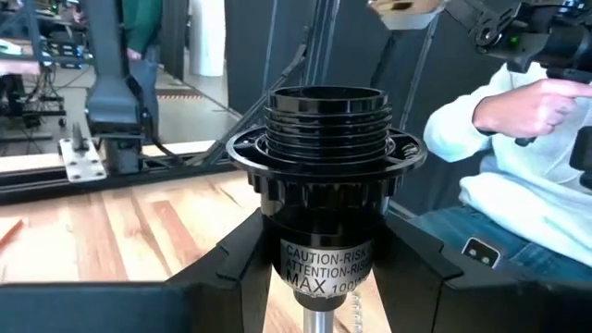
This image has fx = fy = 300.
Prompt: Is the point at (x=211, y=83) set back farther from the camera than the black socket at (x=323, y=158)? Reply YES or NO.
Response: YES

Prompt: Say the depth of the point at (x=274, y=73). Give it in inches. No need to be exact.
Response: About 114 inches

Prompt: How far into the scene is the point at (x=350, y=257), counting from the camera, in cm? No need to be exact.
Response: About 8 centimetres

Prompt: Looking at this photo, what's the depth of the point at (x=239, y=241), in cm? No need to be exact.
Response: About 8 centimetres

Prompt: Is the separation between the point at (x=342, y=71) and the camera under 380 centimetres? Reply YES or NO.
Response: YES

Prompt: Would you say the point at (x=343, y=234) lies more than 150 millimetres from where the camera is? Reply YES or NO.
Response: NO

